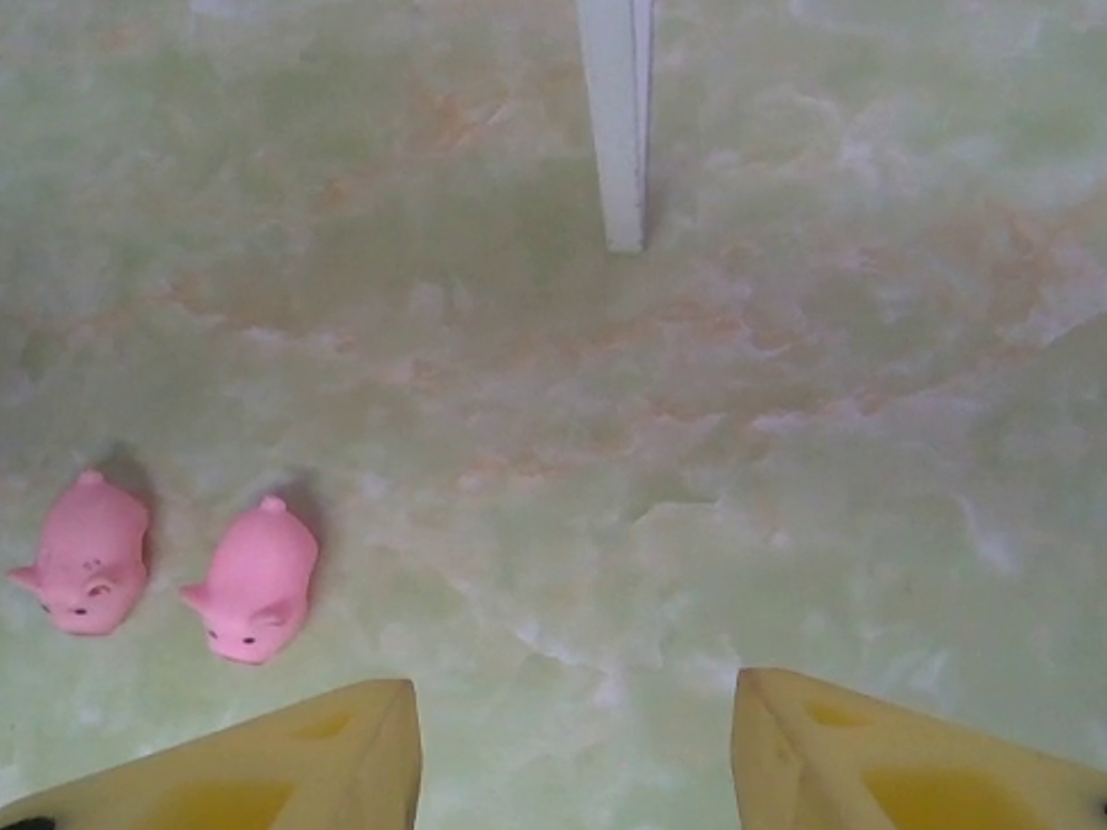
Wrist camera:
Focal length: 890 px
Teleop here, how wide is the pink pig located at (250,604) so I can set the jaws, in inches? I'd say 1.7 inches.
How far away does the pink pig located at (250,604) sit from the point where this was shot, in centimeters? Around 26.0 centimeters.
